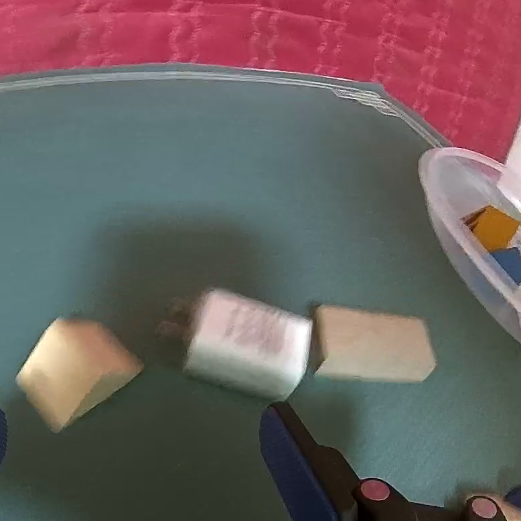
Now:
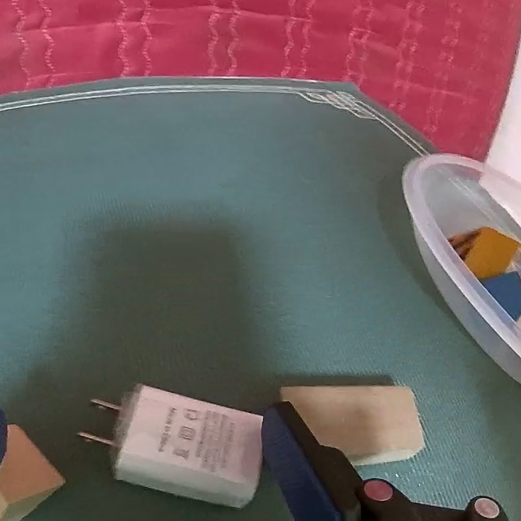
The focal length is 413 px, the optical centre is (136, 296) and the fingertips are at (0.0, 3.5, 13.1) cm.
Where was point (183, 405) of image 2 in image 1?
[246, 303]
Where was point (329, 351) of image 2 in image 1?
[351, 299]
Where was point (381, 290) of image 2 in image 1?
[399, 254]
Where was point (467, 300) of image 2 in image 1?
[475, 265]
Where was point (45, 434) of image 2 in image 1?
[122, 330]
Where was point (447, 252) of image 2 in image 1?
[457, 226]
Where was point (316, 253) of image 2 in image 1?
[343, 220]
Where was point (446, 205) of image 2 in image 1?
[458, 189]
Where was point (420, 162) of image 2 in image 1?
[436, 152]
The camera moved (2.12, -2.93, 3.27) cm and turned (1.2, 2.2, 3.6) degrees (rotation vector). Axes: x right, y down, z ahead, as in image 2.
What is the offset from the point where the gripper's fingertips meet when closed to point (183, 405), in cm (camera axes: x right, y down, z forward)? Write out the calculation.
In image 1: (246, 303)
Lens distortion: small
Without the rotation = (246, 303) rotated by (-1.2, -2.2, -3.6) degrees = (230, 305)
Shift in y = 305 - 405 = -100 px
Pixels from centre = 305 - 296 = 9 px
Depth = (focal length * move down - pixels from centre * move ahead) / shift = (413 * (-2.93) - 9 * 3.27) / (-100) = (-1210.09 - 29.43) / (-100) = -1239.52 / (-100) = 12.4 cm
Right of the camera: about 1.5 cm
Down from the camera: about 3.4 cm
From the fingertips = (right, down, depth) - fingertips = (1.5, 3.4, 12.4) - (0.0, 3.5, 13.1) = (1.5, -0.1, -0.7) cm
Between the fingers? yes
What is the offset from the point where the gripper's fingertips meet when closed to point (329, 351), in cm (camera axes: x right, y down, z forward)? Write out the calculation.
In image 1: (351, 299)
Lens distortion: too large to triangulate
Depth by eye: about 16.7 cm
Right of the camera: about 8.5 cm
Down from the camera: about 2.4 cm
From the fingertips = (right, down, depth) - fingertips = (8.5, 2.4, 16.7) - (0.0, 3.5, 13.1) = (8.5, -1.1, 3.6) cm
Between the fingers? no
